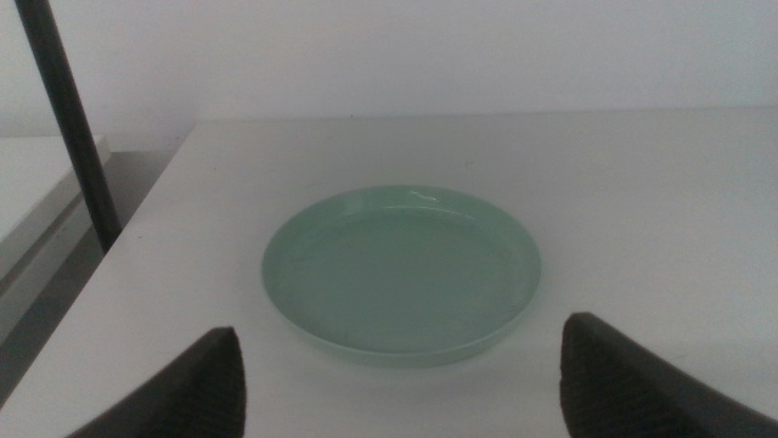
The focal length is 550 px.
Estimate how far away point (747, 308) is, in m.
0.343
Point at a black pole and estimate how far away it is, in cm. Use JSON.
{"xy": [67, 122], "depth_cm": 39.0}
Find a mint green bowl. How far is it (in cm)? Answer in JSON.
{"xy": [401, 268], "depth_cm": 38.8}
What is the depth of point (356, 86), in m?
0.616
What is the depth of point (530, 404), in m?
0.285
